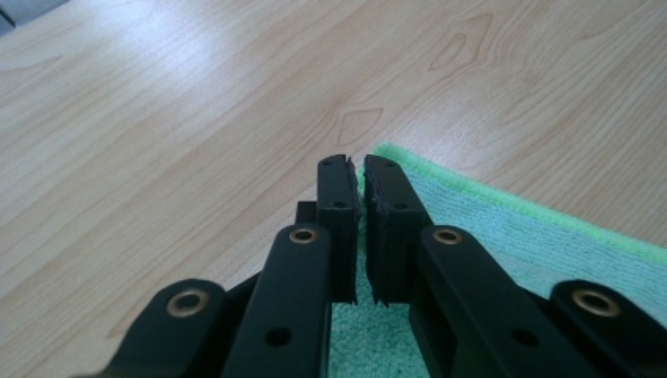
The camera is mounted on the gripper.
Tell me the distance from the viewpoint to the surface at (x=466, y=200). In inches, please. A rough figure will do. 5 inches, roughly.
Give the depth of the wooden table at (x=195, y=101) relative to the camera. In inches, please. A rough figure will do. About 7 inches from the camera.
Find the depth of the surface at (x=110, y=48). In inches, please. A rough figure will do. The depth is 8 inches.
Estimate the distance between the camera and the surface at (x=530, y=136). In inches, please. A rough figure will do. Around 6 inches.
